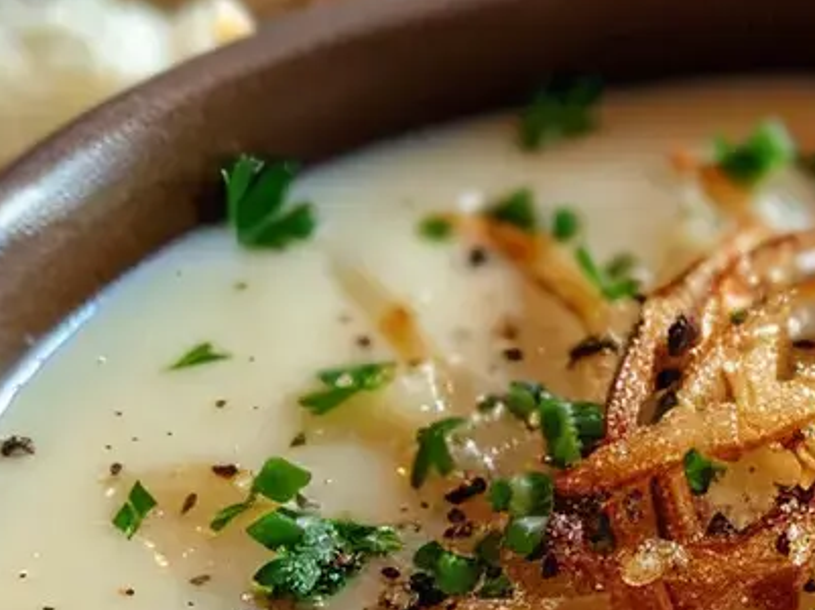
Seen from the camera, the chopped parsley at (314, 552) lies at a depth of 27.1cm.
